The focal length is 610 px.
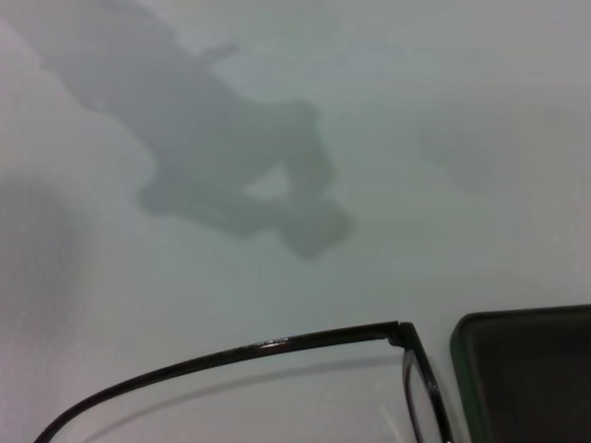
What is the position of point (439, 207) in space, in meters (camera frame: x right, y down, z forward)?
(0.087, -0.008, 0.371)

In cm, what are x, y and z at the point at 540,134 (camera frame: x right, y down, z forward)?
(15.9, -5.6, 39.9)

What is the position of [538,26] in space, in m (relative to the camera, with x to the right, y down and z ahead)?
(0.172, -0.138, 0.437)

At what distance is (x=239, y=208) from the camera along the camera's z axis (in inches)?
14.17

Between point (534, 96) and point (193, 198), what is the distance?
0.772ft

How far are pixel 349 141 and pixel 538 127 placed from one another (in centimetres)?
12.6

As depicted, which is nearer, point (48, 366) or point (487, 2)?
point (48, 366)

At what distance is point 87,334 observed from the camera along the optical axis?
0.325 meters

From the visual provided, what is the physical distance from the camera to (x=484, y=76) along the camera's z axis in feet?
1.358

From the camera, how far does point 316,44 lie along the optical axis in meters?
0.413

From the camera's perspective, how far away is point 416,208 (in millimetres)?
369

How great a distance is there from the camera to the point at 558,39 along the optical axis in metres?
0.434

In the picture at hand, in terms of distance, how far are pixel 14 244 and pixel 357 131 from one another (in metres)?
0.209

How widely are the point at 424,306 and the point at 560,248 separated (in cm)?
9.4

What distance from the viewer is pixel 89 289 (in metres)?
0.335

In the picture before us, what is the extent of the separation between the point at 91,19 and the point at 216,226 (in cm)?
16.9

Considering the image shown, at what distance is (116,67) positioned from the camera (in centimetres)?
39.4

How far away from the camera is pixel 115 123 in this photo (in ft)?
1.236

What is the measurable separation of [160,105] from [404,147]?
15.4 cm
